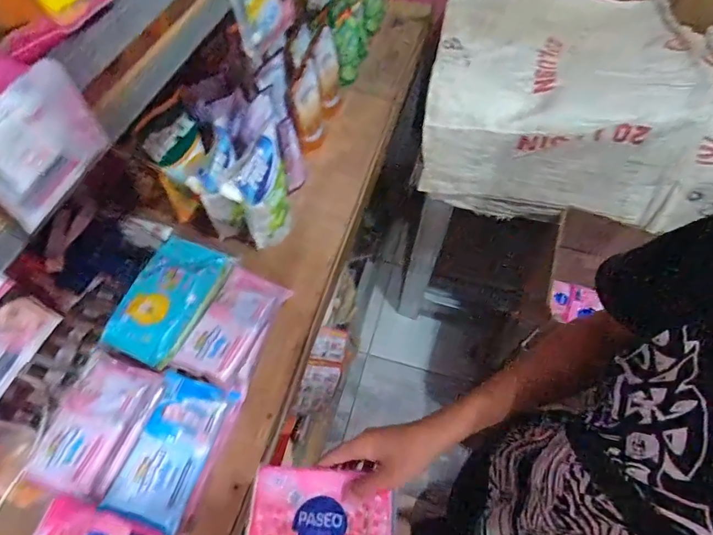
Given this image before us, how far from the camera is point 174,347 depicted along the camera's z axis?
2.099ft

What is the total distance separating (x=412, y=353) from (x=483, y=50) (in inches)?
37.83

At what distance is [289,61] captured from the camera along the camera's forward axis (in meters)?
0.90

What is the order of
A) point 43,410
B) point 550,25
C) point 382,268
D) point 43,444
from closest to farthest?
point 43,444
point 43,410
point 550,25
point 382,268

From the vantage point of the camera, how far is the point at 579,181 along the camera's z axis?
86.9 centimetres

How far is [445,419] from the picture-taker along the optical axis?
49.8cm

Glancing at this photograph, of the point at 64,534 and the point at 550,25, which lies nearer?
the point at 64,534

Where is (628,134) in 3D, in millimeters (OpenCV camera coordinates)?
(504, -246, 799)

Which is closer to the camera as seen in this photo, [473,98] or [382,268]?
[473,98]

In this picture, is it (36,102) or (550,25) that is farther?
(550,25)

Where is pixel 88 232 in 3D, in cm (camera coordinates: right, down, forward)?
(-47.0, -6.1, 75.5)

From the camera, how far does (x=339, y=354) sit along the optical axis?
1.19 m

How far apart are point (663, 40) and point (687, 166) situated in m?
0.31

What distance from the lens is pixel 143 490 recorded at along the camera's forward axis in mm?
539

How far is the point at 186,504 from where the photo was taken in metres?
0.55

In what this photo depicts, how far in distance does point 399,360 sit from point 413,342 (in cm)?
7.9

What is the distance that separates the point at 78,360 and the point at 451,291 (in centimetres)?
107.0

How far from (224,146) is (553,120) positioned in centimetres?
61.6

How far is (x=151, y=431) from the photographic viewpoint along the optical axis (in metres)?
0.56

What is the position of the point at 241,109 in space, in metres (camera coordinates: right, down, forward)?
(-0.226, -0.309, 0.846)

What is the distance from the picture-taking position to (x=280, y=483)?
0.50m

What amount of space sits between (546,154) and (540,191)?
81 mm

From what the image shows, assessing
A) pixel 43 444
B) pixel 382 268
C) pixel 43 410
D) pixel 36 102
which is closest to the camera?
pixel 36 102
